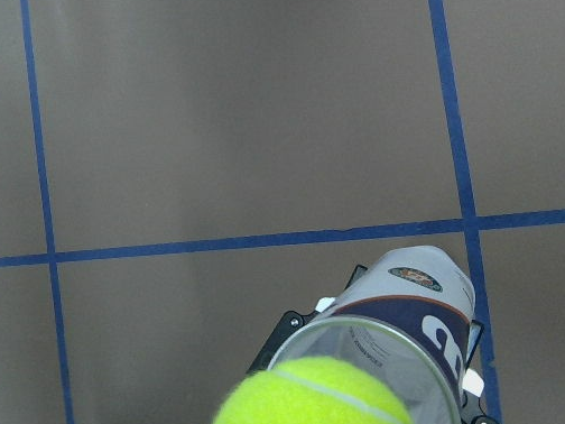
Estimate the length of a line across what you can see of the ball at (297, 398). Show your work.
True size ~ 5.0 cm
Edge pixels: (228, 398), (398, 398)
Apparent size = 398 - 228 = 170 px
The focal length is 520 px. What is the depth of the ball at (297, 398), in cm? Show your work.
Distance from the camera = focal length * true size / apparent size = 520 * 5.0 / 170 = 15.3 cm
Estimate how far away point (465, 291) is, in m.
0.297
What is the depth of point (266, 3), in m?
0.439
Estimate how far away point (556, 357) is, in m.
0.366
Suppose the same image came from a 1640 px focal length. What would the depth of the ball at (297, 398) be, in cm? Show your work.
Distance from the camera = focal length * true size / apparent size = 1640 * 5.0 / 170 = 48.2 cm
